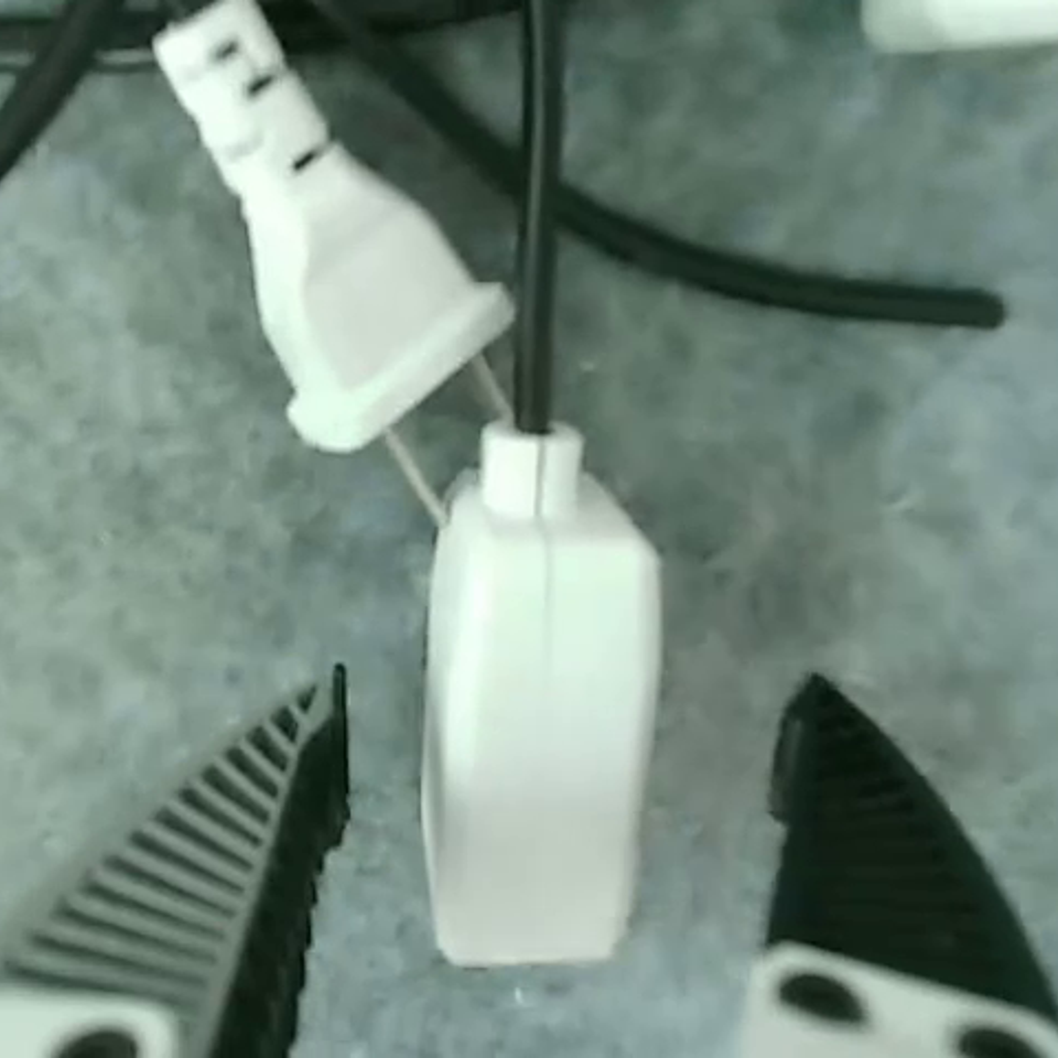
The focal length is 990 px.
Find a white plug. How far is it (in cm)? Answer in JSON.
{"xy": [547, 583], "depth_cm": 9.3}
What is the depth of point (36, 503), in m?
0.117
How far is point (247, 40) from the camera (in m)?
0.089
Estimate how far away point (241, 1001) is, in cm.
7.8
